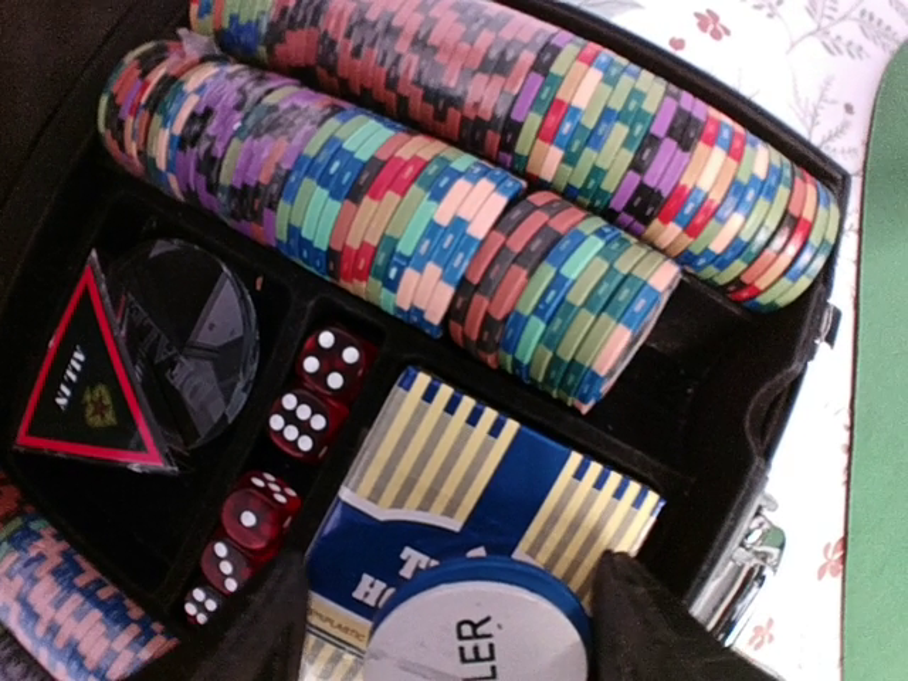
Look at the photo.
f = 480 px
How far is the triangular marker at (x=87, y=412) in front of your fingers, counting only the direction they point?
0.022m
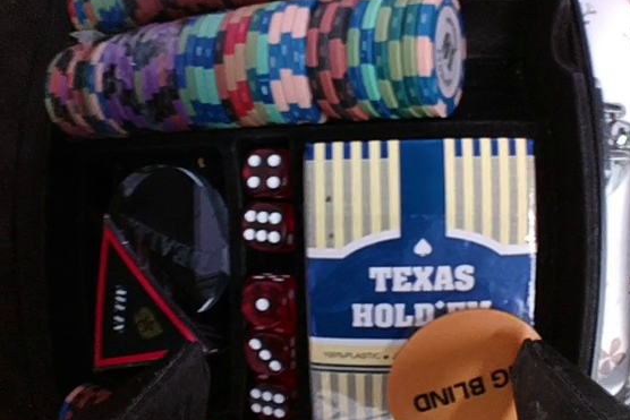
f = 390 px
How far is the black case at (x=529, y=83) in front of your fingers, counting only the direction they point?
0.057m
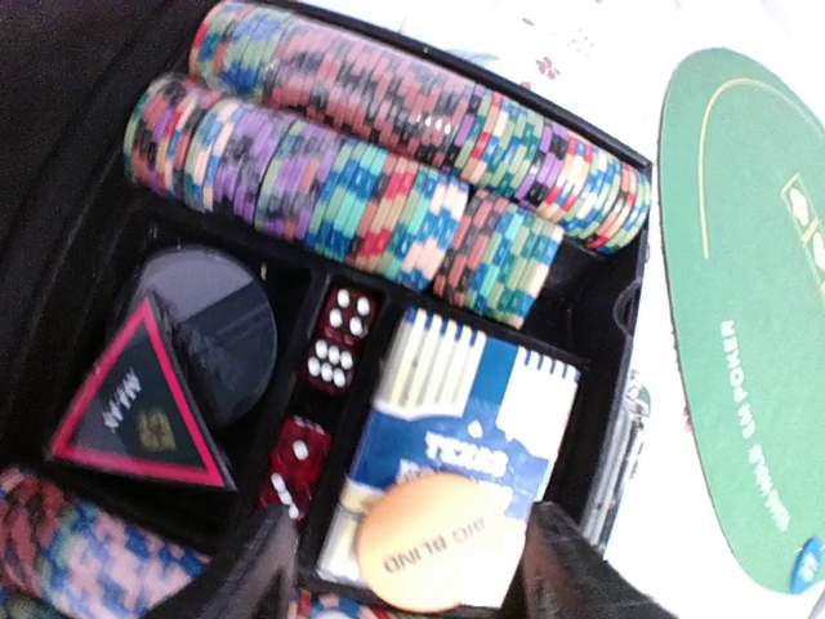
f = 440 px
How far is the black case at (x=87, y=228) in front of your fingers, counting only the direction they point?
0.046m
